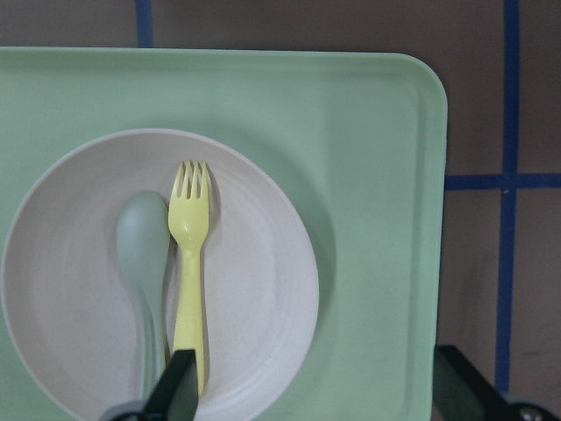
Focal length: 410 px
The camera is 27.3 cm above the tabletop.
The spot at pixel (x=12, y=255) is 2.2 cm above the tabletop.
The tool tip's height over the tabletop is 11.9 cm.
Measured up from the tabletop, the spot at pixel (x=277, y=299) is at 0.0 cm.
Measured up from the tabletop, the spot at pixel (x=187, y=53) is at 0.0 cm.
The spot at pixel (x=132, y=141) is 1.9 cm above the tabletop.
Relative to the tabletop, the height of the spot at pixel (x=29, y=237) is 1.5 cm.
